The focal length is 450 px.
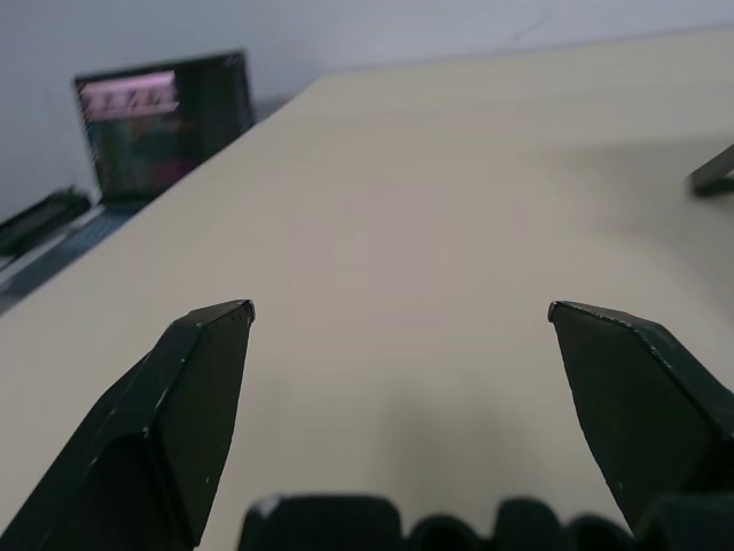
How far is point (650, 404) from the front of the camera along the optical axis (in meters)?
0.070

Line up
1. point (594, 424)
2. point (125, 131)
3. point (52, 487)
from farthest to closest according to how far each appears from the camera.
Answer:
1. point (125, 131)
2. point (594, 424)
3. point (52, 487)

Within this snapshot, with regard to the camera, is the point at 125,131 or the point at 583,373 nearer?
the point at 583,373

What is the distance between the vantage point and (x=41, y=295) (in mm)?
282

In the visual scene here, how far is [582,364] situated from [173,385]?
0.248 feet

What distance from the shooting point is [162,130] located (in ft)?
2.547

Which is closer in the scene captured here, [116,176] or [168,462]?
[168,462]

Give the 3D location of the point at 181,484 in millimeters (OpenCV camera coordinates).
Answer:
(-27, 30, 65)

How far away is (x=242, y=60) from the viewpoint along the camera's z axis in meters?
0.708

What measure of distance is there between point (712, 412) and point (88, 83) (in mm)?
959

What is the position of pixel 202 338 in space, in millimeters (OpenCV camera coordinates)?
(-27, 10, 74)

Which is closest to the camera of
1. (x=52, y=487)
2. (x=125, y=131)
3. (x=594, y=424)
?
(x=52, y=487)

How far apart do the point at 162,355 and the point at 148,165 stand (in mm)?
846

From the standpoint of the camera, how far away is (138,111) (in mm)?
774

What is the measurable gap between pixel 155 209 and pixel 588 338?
36.3 cm

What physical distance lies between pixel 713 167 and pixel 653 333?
0.803 feet

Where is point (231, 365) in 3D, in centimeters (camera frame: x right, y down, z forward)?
(-2.7, 1.7, 8.8)

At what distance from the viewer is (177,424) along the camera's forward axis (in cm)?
6.4

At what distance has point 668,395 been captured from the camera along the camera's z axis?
66mm

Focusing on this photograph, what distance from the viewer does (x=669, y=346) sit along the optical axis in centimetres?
7.1

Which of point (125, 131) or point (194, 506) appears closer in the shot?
point (194, 506)

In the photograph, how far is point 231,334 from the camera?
0.290ft
